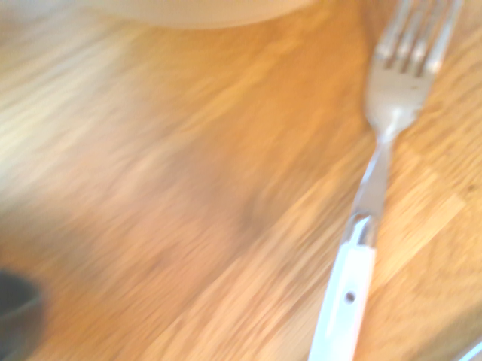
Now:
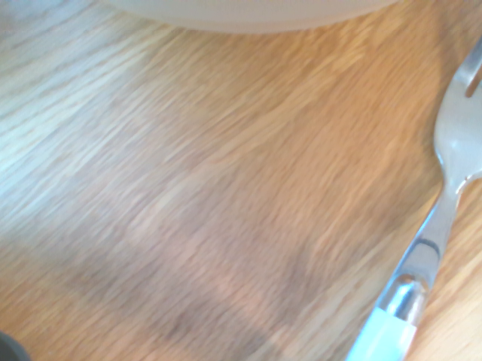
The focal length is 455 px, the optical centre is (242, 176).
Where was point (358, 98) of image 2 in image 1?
[296, 75]
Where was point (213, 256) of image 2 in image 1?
[183, 207]
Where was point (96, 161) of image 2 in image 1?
[86, 135]
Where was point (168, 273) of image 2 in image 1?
[147, 222]
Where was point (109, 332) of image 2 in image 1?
[101, 270]
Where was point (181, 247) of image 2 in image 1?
[157, 200]
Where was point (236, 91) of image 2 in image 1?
[198, 74]
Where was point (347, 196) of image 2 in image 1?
[290, 154]
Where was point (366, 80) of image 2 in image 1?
[302, 61]
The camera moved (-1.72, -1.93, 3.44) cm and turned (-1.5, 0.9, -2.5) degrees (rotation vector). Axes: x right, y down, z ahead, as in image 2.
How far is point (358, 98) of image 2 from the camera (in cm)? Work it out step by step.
In image 1: (296, 75)
Lens distortion: small
Without the rotation = (296, 75) rotated by (1.5, -0.9, 2.5) degrees = (294, 65)
Disparity in x = 294 - 358 = -64 px
Pixels from centre = 294 - 242 = 52 px
Depth = (focal length · move right - pixels from centre · move ahead) / disparity = (455 · (-1.72) - 52 · 3.44) / (-64) = (-782.6 - 178.88) / (-64) = -961.48 / (-64) = 15.0 cm
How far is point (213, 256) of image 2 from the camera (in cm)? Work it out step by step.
In image 1: (183, 207)
Lens distortion: small
Without the rotation = (183, 207) rotated by (1.5, -0.9, 2.5) degrees = (175, 192)
Disparity in y = 192 - 256 = -64 px
Pixels from centre = 192 - 176 = 16 px
Depth = (focal length · move down - pixels from centre · move ahead) / disparity = (455 · (-1.93) - 16 · 3.44) / (-64) = (-878.15 - 55.04) / (-64) = -933.19 / (-64) = 14.6 cm
